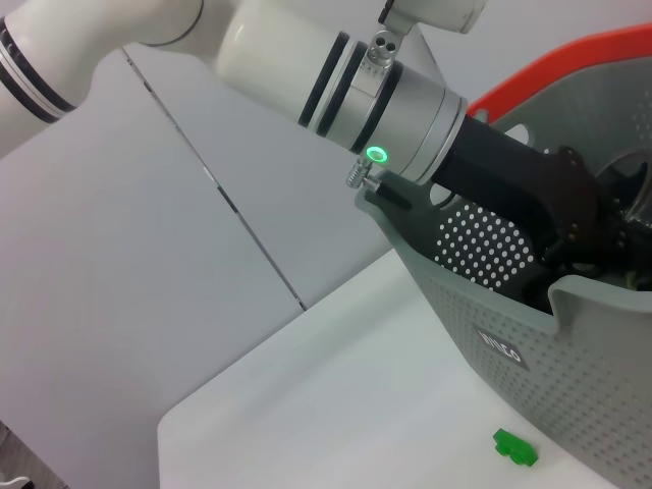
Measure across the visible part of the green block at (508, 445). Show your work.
True size: about 3.5 cm
Endpoints: (493, 436), (536, 461)
Size in pixels = sqrt((536 - 493)^2 + (461 - 436)^2) = 50 px
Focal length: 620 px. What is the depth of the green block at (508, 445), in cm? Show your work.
Distance = focal length * true size / size in pixels = 620 * 3.5 / 50 = 43.4 cm
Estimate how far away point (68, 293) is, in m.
0.75
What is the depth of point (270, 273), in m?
0.83
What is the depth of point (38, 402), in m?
0.77
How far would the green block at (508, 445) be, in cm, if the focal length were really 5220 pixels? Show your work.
Distance = focal length * true size / size in pixels = 5220 * 3.5 / 50 = 365.4 cm
